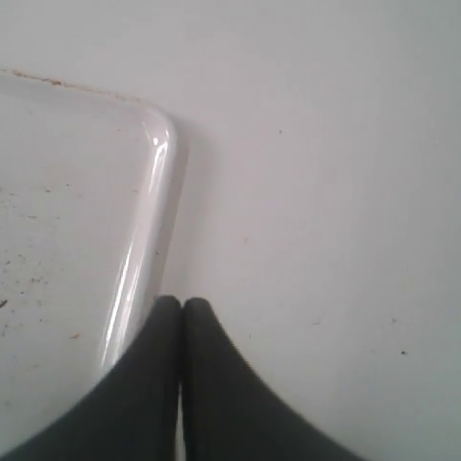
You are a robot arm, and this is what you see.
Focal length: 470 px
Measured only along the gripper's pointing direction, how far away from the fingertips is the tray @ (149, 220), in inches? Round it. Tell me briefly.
Around 7 inches forward.
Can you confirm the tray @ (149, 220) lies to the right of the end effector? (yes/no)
No.
